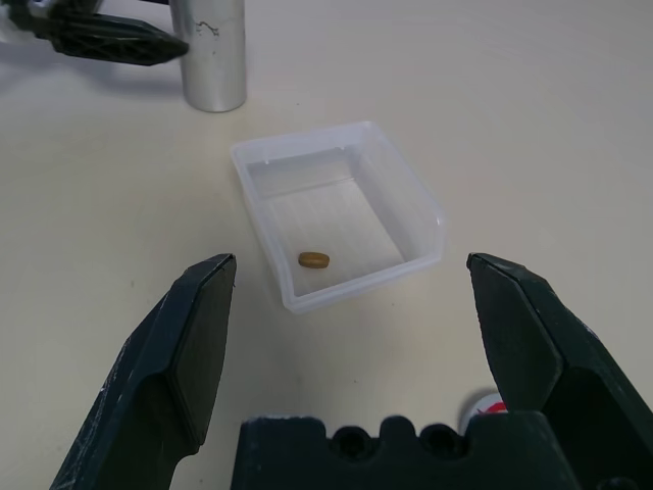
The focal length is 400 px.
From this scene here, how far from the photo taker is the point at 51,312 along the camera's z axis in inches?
8.66

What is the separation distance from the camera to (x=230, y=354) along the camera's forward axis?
21.8 cm

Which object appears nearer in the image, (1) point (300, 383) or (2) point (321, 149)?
(1) point (300, 383)

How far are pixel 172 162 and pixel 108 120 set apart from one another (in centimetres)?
7.7

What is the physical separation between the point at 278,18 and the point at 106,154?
29.7cm

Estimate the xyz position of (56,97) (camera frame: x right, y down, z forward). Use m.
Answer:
(-0.224, -0.125, 0.339)

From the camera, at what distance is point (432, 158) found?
1.137ft

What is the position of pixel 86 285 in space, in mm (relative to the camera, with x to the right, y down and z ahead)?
(-136, 24, 233)

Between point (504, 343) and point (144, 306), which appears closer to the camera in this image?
point (504, 343)

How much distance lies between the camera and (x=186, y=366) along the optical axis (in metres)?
0.08

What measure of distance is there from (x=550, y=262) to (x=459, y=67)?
0.919 ft

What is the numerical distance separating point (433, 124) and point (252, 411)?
30.4 cm

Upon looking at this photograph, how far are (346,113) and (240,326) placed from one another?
0.23 m

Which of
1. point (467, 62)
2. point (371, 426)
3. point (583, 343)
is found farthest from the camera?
point (467, 62)

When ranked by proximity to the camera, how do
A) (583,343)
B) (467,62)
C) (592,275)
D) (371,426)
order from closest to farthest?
1. (583,343)
2. (371,426)
3. (592,275)
4. (467,62)

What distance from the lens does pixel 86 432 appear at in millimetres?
66

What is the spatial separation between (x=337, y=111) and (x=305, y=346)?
0.771 feet

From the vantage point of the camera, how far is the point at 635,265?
297 mm

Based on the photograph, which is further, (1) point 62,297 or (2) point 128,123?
(2) point 128,123

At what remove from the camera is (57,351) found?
8.17 inches

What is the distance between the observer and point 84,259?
24.3 cm

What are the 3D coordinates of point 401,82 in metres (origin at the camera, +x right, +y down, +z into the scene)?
(0.087, -0.172, 0.425)

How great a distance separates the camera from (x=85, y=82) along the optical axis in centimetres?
35.7
